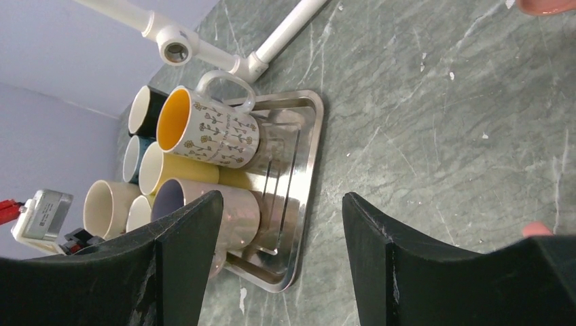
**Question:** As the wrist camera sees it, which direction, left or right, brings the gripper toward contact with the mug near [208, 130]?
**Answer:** Left.

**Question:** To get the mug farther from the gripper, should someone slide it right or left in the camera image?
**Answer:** Left.

